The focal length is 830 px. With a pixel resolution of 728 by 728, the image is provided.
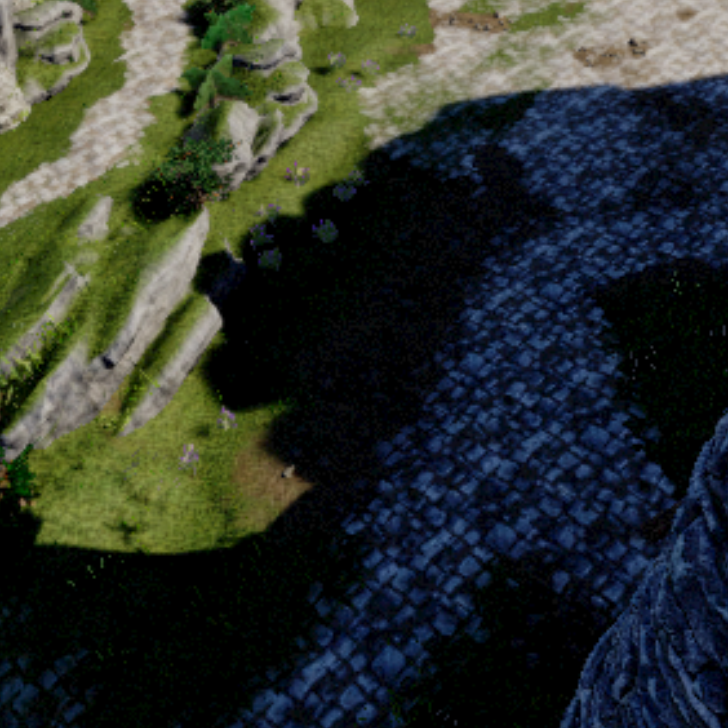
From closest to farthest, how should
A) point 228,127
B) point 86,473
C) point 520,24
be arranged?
1. point 86,473
2. point 228,127
3. point 520,24

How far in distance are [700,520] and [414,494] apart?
35.8 feet

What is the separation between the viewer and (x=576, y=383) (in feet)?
55.5

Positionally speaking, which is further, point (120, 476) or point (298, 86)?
point (298, 86)

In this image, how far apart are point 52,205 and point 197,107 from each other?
5.17 meters

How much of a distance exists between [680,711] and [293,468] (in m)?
11.2

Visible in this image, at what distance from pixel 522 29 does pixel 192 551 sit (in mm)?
20296

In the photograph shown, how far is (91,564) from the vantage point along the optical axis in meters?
14.5

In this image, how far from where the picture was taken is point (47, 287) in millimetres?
16101

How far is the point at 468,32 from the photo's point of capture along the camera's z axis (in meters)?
27.1

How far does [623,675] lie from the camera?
6622 mm

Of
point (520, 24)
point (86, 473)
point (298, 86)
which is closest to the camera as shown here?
point (86, 473)

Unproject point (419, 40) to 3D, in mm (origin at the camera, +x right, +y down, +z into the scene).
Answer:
(1835, -11045, 26961)

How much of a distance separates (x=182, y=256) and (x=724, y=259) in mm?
11805

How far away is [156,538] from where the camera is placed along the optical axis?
15244 mm

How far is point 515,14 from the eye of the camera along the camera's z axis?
27623mm

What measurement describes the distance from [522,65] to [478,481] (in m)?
15.0

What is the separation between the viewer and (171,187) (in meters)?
19.0

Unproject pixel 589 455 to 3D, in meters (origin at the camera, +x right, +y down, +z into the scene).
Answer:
(3.92, 1.48, 15.83)

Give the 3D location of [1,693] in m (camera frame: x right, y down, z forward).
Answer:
(-5.74, 5.03, 13.37)

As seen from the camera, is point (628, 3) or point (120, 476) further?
point (628, 3)

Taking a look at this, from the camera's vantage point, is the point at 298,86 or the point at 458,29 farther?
the point at 458,29

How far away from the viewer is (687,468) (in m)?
15.5
